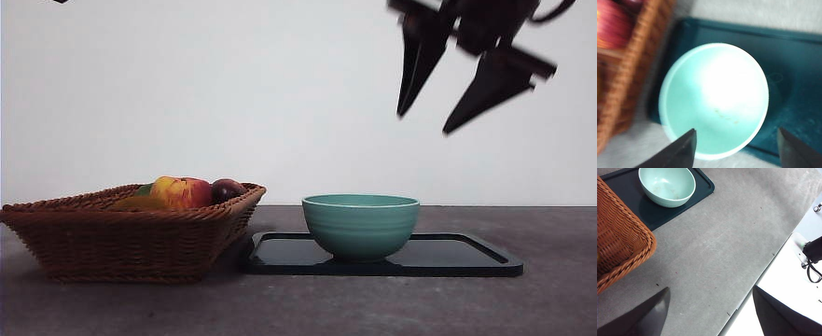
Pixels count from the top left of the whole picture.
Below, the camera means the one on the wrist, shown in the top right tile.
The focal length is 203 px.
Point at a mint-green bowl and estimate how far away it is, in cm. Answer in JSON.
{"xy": [714, 100], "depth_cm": 26.6}
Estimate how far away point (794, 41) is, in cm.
25.1
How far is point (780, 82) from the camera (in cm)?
24.8
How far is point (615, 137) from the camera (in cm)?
30.7
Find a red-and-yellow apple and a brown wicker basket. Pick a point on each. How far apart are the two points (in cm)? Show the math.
Red-and-yellow apple: pixel (606, 24), depth: about 26.7 cm
Brown wicker basket: pixel (633, 68), depth: about 25.3 cm
Difference in the image plane: about 7.4 cm
Depth difference = 26.7 - 25.3 = 1.4 cm
Distance = sqrt(difference in the image plane^2 + depth difference^2) = sqrt(7.4^2 + 1.4^2) = 7.5 cm
